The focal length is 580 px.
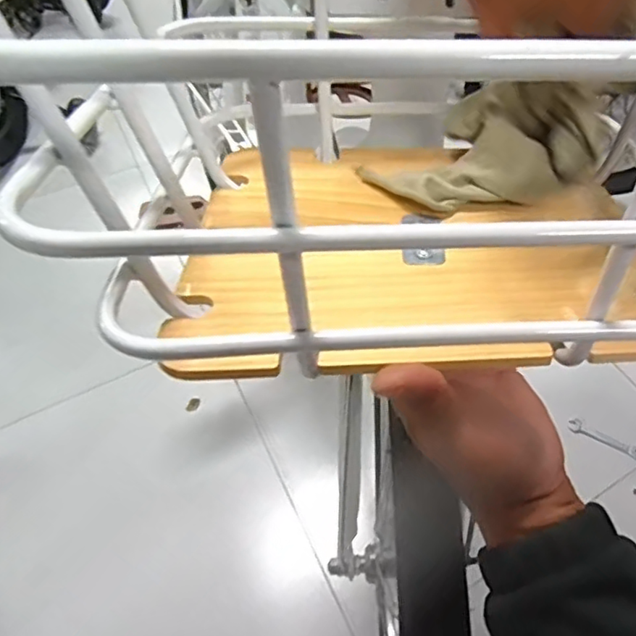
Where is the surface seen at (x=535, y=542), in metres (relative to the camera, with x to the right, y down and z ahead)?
(0.109, 0.108, 0.279)

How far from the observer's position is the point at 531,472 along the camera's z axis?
0.275 m

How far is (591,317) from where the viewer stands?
0.217 m

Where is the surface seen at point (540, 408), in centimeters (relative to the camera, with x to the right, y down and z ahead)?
(13.3, 5.2, 32.7)

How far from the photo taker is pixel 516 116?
33.2 centimetres

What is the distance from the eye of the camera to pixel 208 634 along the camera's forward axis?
3.028ft

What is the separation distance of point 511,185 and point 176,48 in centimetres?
23.8

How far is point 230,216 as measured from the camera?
1.137 ft

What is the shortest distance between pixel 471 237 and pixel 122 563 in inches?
37.22

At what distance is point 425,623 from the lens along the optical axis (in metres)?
0.370

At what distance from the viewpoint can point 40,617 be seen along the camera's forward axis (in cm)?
93.2

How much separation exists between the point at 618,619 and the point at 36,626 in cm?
87.1

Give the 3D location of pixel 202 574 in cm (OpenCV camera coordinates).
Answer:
(-15.6, 38.1, 97.2)

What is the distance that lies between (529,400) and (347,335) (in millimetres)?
157

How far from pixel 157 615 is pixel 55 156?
2.837 ft

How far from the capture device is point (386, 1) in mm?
345

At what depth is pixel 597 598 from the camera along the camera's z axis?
26.6 centimetres

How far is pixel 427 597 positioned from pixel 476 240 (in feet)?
0.920
